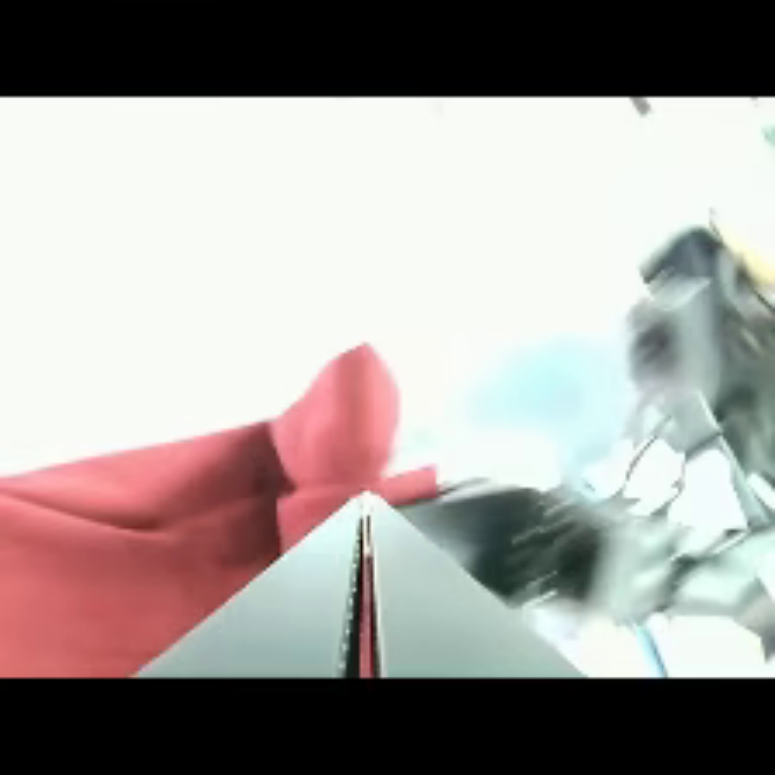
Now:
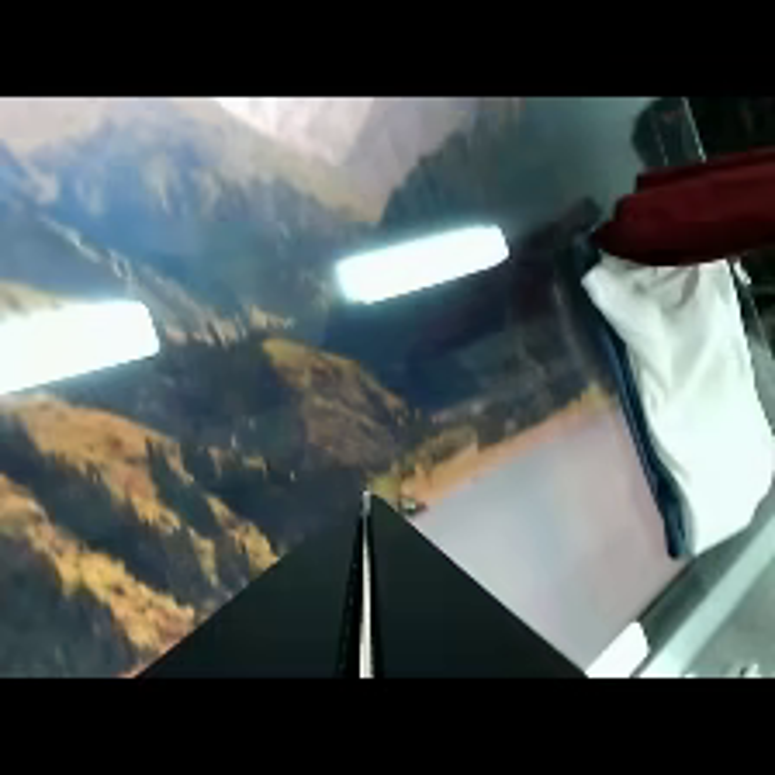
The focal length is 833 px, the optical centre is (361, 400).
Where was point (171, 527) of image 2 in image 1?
out of view
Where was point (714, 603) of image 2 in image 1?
out of view
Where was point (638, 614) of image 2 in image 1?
out of view
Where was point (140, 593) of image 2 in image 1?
out of view
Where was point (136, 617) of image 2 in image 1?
out of view
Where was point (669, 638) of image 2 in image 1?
out of view
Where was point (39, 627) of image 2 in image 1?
out of view
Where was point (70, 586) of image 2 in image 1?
out of view
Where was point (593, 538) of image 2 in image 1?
out of view
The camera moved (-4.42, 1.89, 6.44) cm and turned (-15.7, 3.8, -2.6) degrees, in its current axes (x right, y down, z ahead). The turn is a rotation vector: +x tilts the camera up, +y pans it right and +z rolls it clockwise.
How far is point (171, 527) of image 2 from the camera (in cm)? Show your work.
Same point in image 1: out of view, so can't triangulate
Depth by eye ≈ 47.0 cm
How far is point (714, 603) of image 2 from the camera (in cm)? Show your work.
Same point in image 1: out of view, so can't triangulate
Depth by eye ≈ 89.6 cm
